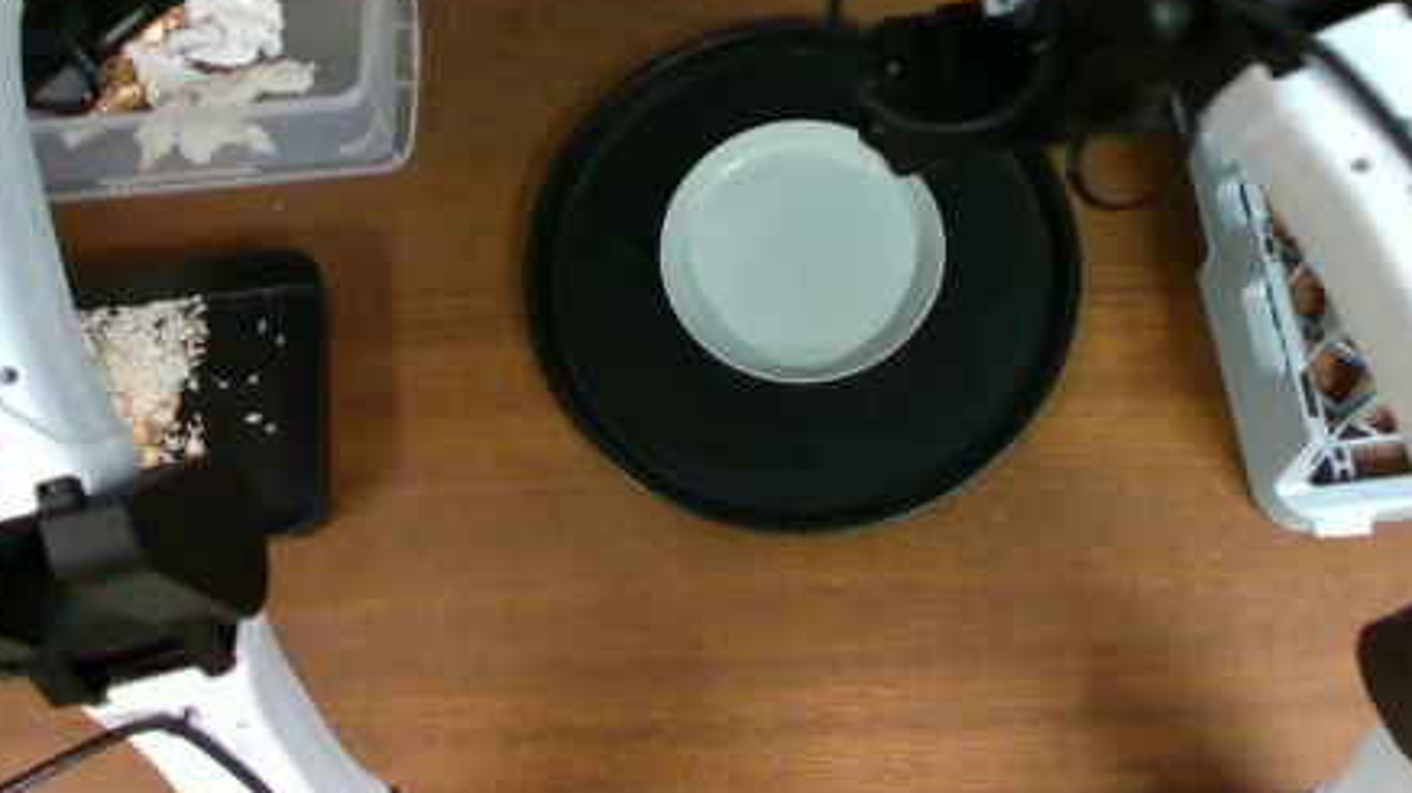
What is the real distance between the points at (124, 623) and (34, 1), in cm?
23.1
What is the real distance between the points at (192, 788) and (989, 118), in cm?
42.1
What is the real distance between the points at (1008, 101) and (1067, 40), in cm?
5.5
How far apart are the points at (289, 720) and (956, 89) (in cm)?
37.9
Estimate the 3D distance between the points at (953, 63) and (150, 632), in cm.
37.5
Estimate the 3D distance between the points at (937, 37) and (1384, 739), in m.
0.333
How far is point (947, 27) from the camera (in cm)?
62.3
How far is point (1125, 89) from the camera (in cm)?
57.8
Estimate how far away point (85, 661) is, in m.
0.521
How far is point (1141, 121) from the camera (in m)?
0.652
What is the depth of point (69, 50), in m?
0.616
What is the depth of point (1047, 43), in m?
0.593
